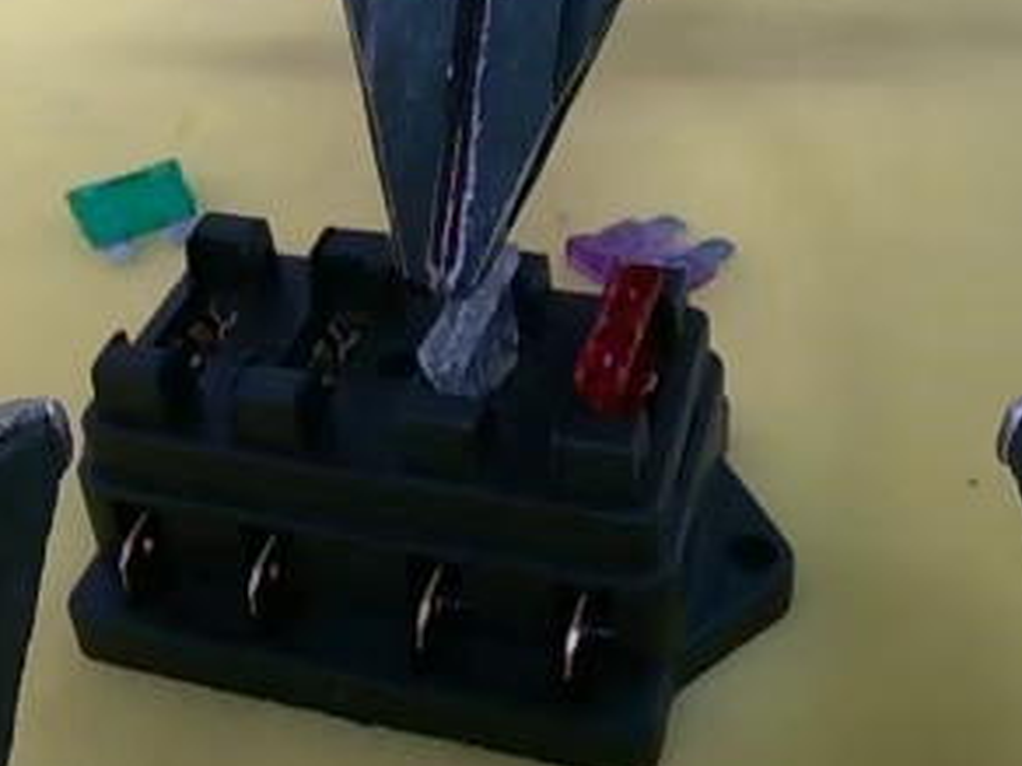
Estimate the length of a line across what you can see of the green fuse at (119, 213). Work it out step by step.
Physical span: about 1.9 cm
Endpoints: (78, 226), (195, 192)
Span in the image = sqrt((195 - 78)^2 + (226 - 192)^2) = 122 px
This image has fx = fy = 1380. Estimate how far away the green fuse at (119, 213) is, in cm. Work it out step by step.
Distance = focal length * physical span / span in the image = 1380 * 1.9 / 122 = 21.5 cm
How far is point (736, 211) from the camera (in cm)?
19.8
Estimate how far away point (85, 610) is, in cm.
14.6
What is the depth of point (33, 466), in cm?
9.6
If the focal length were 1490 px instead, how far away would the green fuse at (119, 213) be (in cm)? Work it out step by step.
Distance = focal length * physical span / span in the image = 1490 * 1.9 / 122 = 23.2 cm
